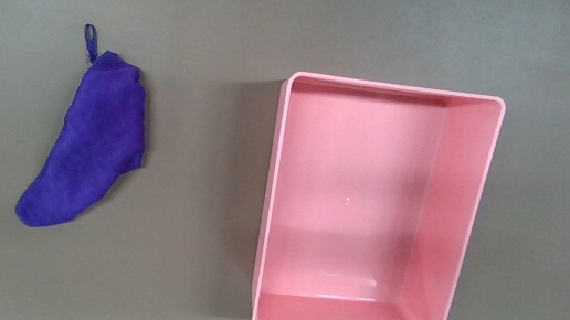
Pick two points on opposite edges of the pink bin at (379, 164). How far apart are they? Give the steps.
Actual span: about 24.1 cm
Opposite edges: (265, 201), (470, 231)
Span in pixels = sqrt((470 - 265)^2 + (231 - 201)^2) = 207 px
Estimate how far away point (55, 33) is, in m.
0.52
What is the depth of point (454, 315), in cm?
63.8
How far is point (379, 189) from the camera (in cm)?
58.2
